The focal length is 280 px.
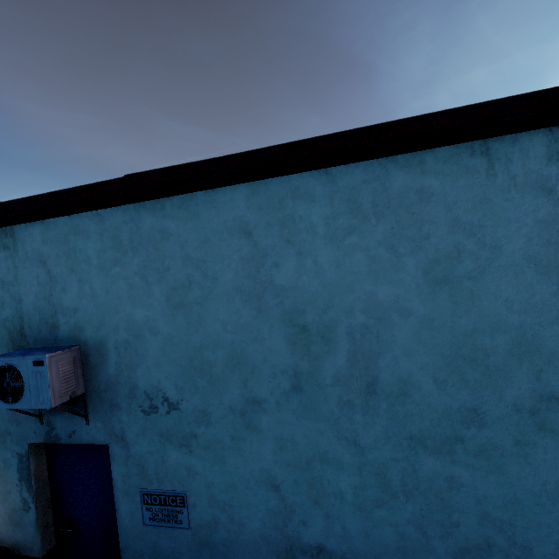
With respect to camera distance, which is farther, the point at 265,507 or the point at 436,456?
the point at 265,507

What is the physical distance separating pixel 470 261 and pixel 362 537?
2684 millimetres

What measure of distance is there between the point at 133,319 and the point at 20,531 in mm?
3136

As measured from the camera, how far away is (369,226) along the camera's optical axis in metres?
2.50

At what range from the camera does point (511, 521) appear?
2334mm

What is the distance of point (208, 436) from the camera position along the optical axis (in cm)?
288

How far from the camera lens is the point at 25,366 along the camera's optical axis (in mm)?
2807

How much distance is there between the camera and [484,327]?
2.33 meters

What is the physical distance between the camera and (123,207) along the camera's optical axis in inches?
118

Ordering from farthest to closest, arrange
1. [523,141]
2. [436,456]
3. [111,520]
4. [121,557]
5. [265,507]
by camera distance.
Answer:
1. [111,520]
2. [121,557]
3. [265,507]
4. [436,456]
5. [523,141]

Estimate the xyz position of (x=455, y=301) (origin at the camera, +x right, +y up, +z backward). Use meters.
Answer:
(1.49, -0.19, -2.37)

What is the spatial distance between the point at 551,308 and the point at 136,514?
451 centimetres

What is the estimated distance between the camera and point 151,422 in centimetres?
301

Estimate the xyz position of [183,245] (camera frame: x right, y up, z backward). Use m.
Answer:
(-0.98, 0.35, -2.88)

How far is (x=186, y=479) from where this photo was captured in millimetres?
2945

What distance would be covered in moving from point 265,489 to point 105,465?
2050 mm

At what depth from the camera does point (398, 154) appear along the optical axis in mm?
2416

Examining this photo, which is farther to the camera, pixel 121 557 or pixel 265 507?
pixel 121 557

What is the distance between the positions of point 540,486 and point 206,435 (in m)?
2.95

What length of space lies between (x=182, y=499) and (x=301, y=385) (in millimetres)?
1817

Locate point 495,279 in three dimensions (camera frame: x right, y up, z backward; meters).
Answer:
(1.78, 0.00, -2.31)

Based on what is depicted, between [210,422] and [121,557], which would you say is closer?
[210,422]

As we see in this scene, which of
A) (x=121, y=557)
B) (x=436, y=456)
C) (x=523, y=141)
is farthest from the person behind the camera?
(x=121, y=557)
